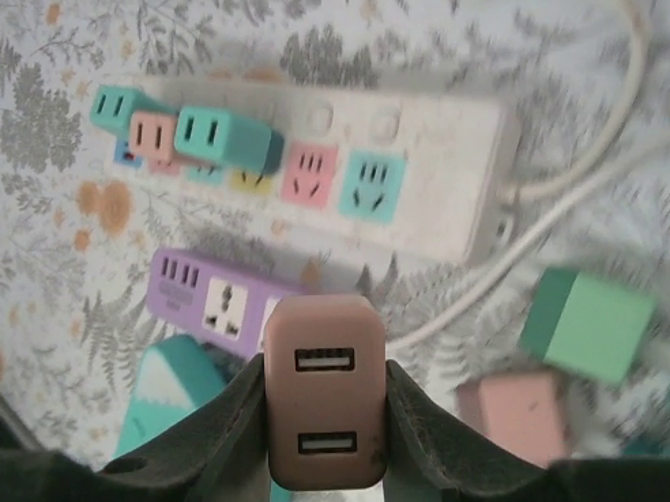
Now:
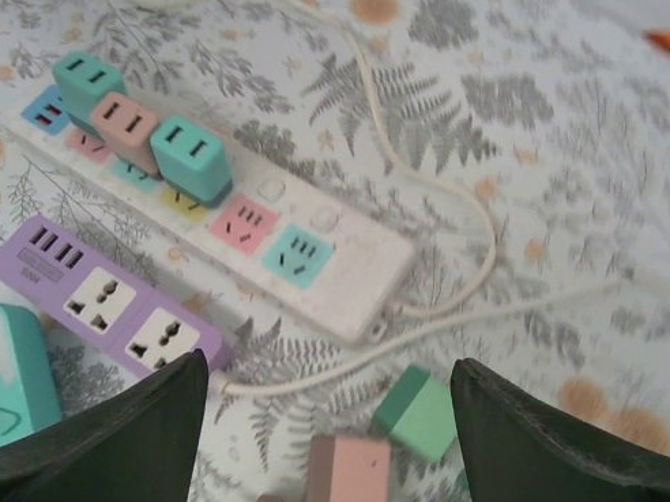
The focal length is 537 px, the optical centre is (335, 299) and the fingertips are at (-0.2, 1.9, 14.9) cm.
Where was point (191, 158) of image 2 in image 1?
[210, 146]
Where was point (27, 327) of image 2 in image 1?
[186, 352]
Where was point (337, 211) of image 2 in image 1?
[395, 108]
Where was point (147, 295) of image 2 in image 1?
[257, 290]
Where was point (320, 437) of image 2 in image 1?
[466, 385]
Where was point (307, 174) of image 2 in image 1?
[363, 69]
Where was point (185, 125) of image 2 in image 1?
[196, 112]
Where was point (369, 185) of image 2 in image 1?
[438, 39]
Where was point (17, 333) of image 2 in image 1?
[176, 364]
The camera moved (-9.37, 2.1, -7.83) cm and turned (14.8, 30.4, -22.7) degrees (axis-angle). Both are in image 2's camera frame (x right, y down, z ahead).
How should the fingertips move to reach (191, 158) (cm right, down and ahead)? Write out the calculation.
In image 1: (210, 146)
Lens distortion: small
Corrected for the turn = (210, 146) rotated by (-14.8, -30.4, 22.7) degrees = (-77, 158)
Parallax in x = -77 - 191 = -268 px
Pixels from centre = -77 - 335 = -412 px
Depth = (focal length * move right - pixels from centre * move ahead) / parallax = (537 * (-9.37) - (-412) * (-7.83)) / (-268) = (-5031.69 - 3225.96) / (-268) = -8257.65 / (-268) = 30.8 cm
Right of the camera = (x - centre x) * depth / focal length = (191 - 335) * 30.8 / 537 = -8.3 cm
Down from the camera = (y - centre y) * depth / focal length = (158 - 299) * 30.8 / 537 = -8.1 cm
From the fingertips = (right, down, depth) - fingertips = (-8.3, -8.1, 30.8) - (-0.2, 1.9, 14.9) = (-8.1, -10.0, 15.9) cm
Between the fingers? no
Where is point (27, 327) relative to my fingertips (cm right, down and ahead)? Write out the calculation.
In image 1: (186, 352)
Lens distortion: small
Corrected for the turn = (186, 352) rotated by (-14.8, -30.4, 22.7) degrees = (-286, 382)
Parallax in x = -286 - 27 = -313 px
Pixels from centre = -286 - 335 = -621 px
Depth = (focal length * move right - pixels from centre * move ahead) / parallax = (537 * (-9.37) - (-621) * (-7.83)) / (-313) = (-5031.69 - 4862.43) / (-313) = -9894.12 / (-313) = 31.6 cm
Right of the camera = (x - centre x) * depth / focal length = (27 - 335) * 31.6 / 537 = -18.1 cm
Down from the camera = (y - centre y) * depth / focal length = (327 - 299) * 31.6 / 537 = 1.6 cm
From the fingertips = (right, down, depth) - fingertips = (-18.1, 1.6, 31.6) - (-0.2, 1.9, 14.9) = (-17.9, -0.3, 16.7) cm
Between the fingers? no
